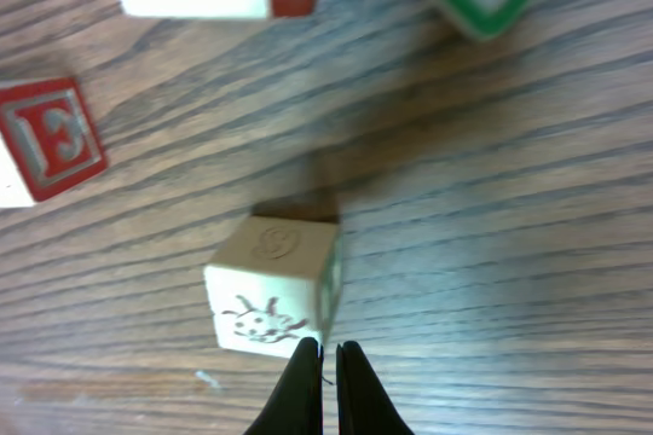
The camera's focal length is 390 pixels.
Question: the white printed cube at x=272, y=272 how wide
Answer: About 1.5 inches

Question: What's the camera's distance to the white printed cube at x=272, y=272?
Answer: About 4.1 inches

